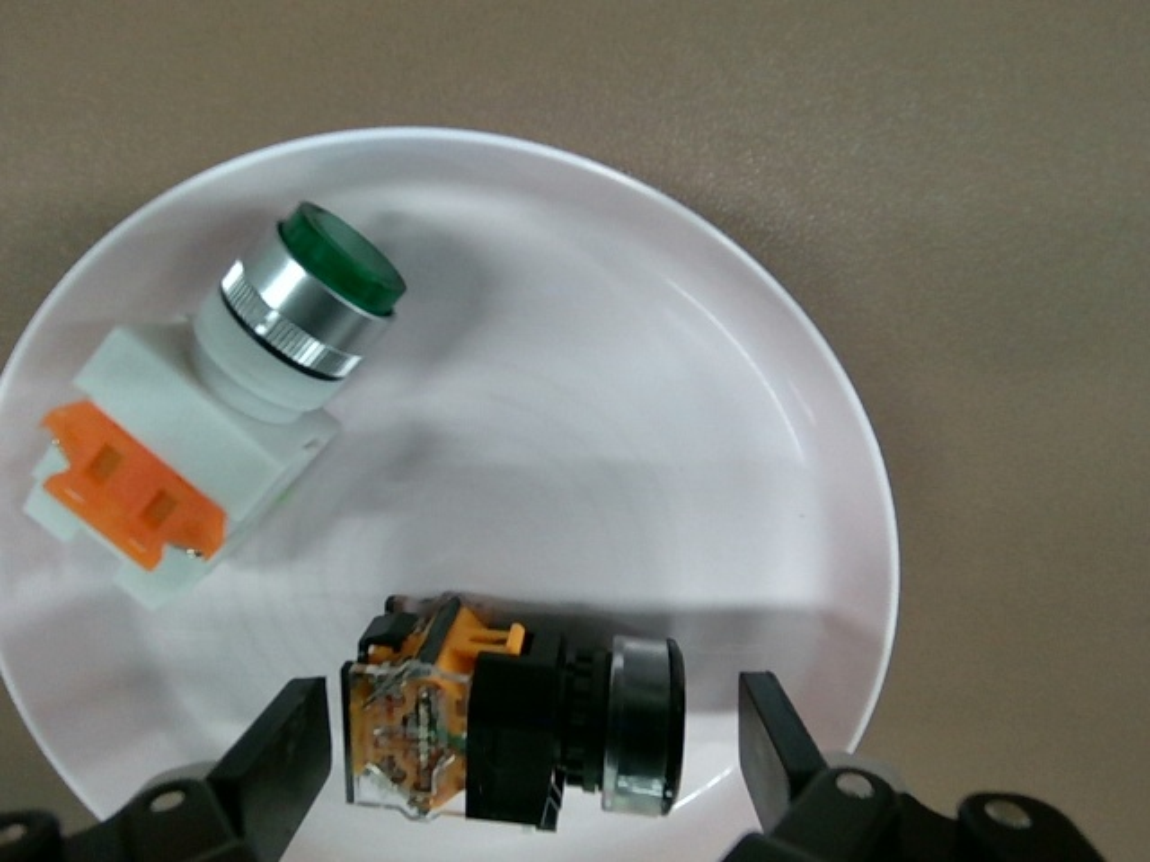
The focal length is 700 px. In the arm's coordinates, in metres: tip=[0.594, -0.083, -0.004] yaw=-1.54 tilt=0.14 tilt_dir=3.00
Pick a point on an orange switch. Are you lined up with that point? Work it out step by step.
Orange switch: pixel (513, 717)
Spot straight below the gripper: (533, 686)
Gap right in the picture ≈ -0.002 m
Gap up in the picture ≈ 0.013 m (as if seen from straight overhead; perspective puts the point's pixel below the landing spot)
Picture right, in the arm's axes = (cos(yaw), sin(yaw)) = (cos(-1.54), sin(-1.54)) = (0.031, -1.000)
Picture up, in the arm's axes = (-sin(yaw), cos(yaw)) = (1.000, 0.031)
Move = gap right · picture right + gap up · picture up = -0.002 · (0.031, -1.000) + 0.013 · (1.000, 0.031) = (0.013, 0.002) m
Target = tip + move = (0.594, -0.083) + (0.013, 0.002) = (0.607, -0.081) m
Length of the move = √(0.013² + 0.002²) = 0.013 m
Lined up (within 0.02 m)? 0.013 < 0.02, so yes
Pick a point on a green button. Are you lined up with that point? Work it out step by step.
Green button: pixel (243, 397)
Spot straight below the gripper: (533, 686)
Gap right in the picture ≈ -0.046 m
Gap up in the picture ≈ 0.075 m
Picture right, in the arm's axes = (cos(yaw), sin(yaw)) = (cos(-1.54), sin(-1.54)) = (0.031, -1.000)
Picture up, in the arm's axes = (-sin(yaw), cos(yaw)) = (1.000, 0.031)
Move = gap right · picture right + gap up · picture up = -0.046 · (0.031, -1.000) + 0.075 · (1.000, 0.031) = (0.074, 0.048) m
Target = tip + move = (0.594, -0.083) + (0.074, 0.048) = (0.668, -0.035) m
Length of the move = √(0.074² + 0.048²) = 0.088 m
Lined up (within 0.02 m)? 0.088 ≥ 0.02, so no
